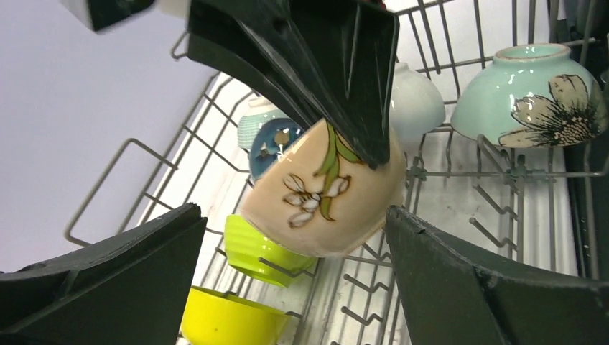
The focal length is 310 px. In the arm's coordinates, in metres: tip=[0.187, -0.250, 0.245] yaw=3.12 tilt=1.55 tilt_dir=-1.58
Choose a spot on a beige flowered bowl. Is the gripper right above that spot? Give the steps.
Beige flowered bowl: at (318, 201)
Spot straight below the gripper: (310, 228)
Gap right in the image ≈ 0.010 m
Gap up in the image ≈ 0.009 m
Image right, in the arm's axes = (cos(yaw), sin(yaw)) = (cos(3.12), sin(3.12)) = (-1.000, 0.022)
Image up, in the arm's axes = (-sin(yaw), cos(yaw)) = (-0.022, -1.000)
Move = gap right · image right + gap up · image up = 0.010 · (-1.000, 0.022) + 0.009 · (-0.022, -1.000) = (-0.010, -0.009) m
Goal = tip + move = (0.187, -0.250) + (-0.010, -0.009) = (0.177, -0.259) m
Distance to move = √((-0.010)² + (-0.009)²) = 0.013 m
Lined up (within 0.02 m)? 0.013 < 0.02, so yes
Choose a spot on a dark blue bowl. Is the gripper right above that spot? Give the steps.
Dark blue bowl: at (280, 132)
Spot straight below the gripper: (310, 228)
Gap right in the image ≈ -0.073 m
Gap up in the image ≈ 0.171 m
Image right, in the arm's axes = (cos(yaw), sin(yaw)) = (cos(3.12), sin(3.12)) = (-1.000, 0.022)
Image up, in the arm's axes = (-sin(yaw), cos(yaw)) = (-0.022, -1.000)
Move = gap right · image right + gap up · image up = -0.073 · (-1.000, 0.022) + 0.171 · (-0.022, -1.000) = (0.069, -0.173) m
Goal = tip + move = (0.187, -0.250) + (0.069, -0.173) = (0.256, -0.423) m
Distance to move = √(0.069² + (-0.173)²) = 0.186 m
Lined up (within 0.02 m)? 0.186 ≥ 0.02, so no
